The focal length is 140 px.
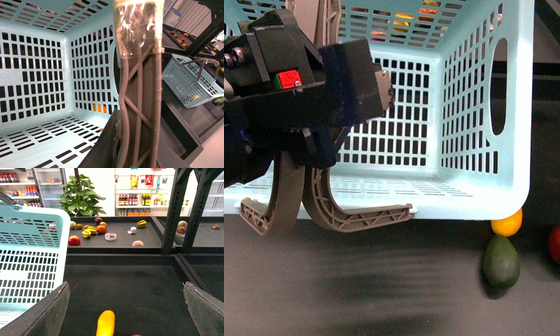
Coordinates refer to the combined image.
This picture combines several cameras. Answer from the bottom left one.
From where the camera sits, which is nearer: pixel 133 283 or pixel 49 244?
pixel 49 244

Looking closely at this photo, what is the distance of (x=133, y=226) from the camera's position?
1.382 metres

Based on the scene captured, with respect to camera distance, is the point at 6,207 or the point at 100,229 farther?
the point at 100,229

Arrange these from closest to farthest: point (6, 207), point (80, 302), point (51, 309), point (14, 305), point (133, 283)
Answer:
point (51, 309), point (6, 207), point (14, 305), point (80, 302), point (133, 283)

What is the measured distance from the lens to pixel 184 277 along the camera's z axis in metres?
0.687

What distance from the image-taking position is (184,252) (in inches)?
33.59

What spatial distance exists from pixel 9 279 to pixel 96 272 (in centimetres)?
42.7

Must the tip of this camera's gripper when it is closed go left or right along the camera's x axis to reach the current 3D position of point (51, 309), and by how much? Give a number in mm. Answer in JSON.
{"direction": "left", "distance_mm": 41}

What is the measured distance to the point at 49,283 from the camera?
1.534 feet

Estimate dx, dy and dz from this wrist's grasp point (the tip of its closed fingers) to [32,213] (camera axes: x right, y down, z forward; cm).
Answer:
(-20.1, -12.0, 23.4)

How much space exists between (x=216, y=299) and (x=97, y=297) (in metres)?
0.599

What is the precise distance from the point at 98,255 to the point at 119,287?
0.235 metres

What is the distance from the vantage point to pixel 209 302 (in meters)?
0.075

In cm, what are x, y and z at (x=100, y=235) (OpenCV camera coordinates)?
(-10.3, -16.5, 123.6)

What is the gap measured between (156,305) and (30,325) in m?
0.613

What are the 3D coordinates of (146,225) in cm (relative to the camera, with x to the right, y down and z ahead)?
(33.1, -27.8, 136.4)

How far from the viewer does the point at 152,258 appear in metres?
0.812

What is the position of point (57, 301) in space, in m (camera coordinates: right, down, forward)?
(-0.032, 0.028, 0.080)

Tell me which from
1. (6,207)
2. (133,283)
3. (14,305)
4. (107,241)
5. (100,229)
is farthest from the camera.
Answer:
(100,229)

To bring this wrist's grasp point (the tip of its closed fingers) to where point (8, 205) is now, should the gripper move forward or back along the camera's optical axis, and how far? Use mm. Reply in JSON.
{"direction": "forward", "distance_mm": 226}

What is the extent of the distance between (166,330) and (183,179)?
2.053ft

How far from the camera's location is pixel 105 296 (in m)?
0.642

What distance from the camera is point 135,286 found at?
2.270 ft

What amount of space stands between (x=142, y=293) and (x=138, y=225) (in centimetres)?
84.8

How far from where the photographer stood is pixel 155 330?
502 mm

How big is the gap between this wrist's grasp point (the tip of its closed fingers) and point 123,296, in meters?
0.569

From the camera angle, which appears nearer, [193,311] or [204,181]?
[193,311]
